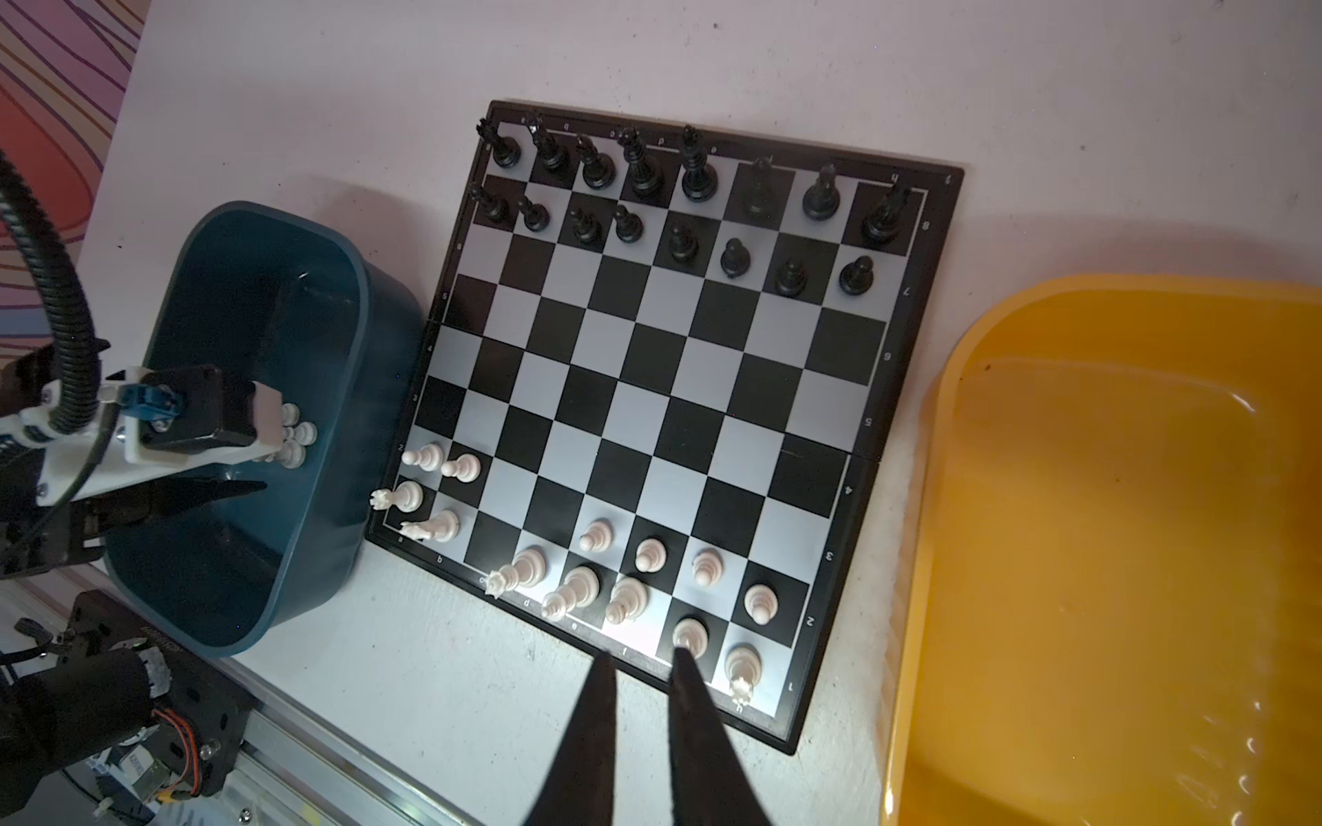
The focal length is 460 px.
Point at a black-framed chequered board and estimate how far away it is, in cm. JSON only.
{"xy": [663, 400], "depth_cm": 25.9}
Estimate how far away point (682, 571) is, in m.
0.248
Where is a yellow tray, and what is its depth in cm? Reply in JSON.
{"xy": [1108, 621], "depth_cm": 20.9}
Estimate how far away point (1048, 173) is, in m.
0.232
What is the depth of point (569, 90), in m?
0.310
